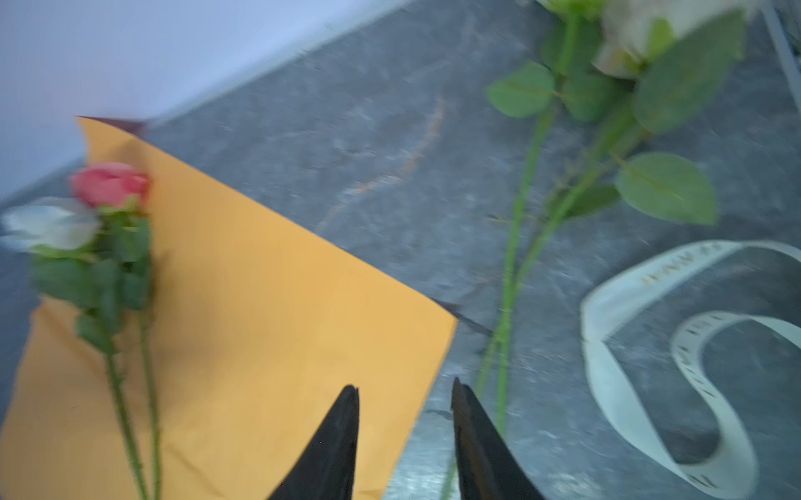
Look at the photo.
Which half of the picture (left or right) would you mask so that the green stem at x=115, y=382 disappears?
1) right 2) left
-> 2) left
Would moving the gripper leftward in the image take it from the green stem at x=115, y=382 toward the cream printed ribbon at x=724, y=476?
1) no 2) yes
-> 1) no
If a sonar at the camera pinged, whose echo would come back last, the cream printed ribbon at x=724, y=476 or the green stem at x=115, y=382?
1) the cream printed ribbon 2) the green stem
-> 2) the green stem
Considering only the green stem at x=115, y=382 and the cream printed ribbon at x=724, y=476, is the cream printed ribbon at x=724, y=476 in the background or the foreground?
1) the foreground 2) the background
-> 1) the foreground
